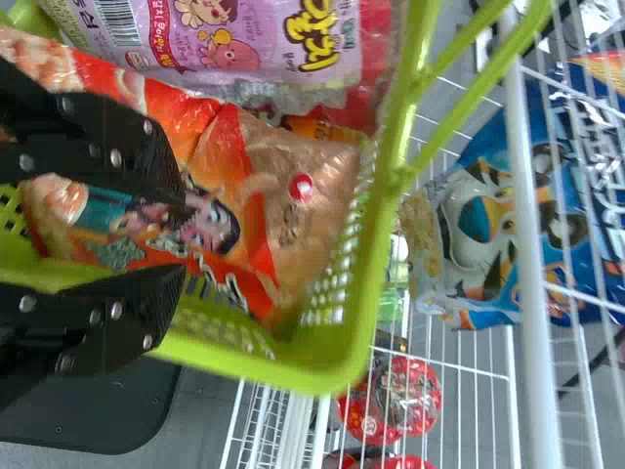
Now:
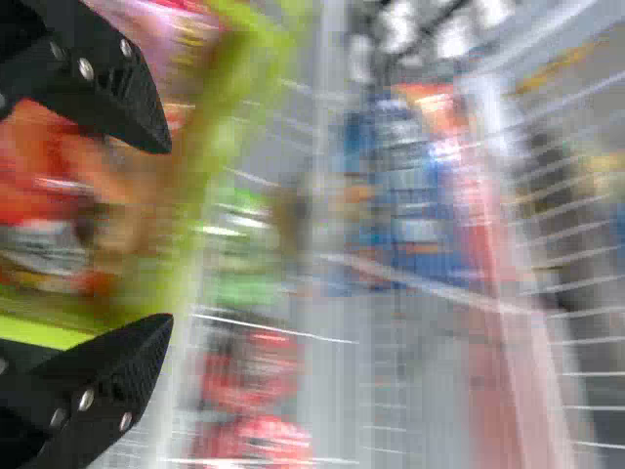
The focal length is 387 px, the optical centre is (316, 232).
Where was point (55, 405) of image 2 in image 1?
on the gripper
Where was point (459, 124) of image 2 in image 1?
out of view
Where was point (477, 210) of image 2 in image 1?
out of view
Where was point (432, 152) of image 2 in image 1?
out of view
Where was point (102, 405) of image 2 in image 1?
on the gripper
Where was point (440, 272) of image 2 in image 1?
out of view
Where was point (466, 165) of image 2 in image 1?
out of view
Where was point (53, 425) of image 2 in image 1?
on the gripper
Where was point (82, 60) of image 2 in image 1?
on the gripper
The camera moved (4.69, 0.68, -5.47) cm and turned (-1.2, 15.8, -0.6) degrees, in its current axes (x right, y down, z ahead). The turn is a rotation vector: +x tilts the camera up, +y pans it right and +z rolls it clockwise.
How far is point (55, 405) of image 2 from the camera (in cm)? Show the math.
Match in image 1: it moves with the camera, so can't triangulate
Estimated depth ≈ 10.5 cm
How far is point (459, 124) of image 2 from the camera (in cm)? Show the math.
Match in image 1: out of view, so can't triangulate
Estimated depth ≈ 49.2 cm
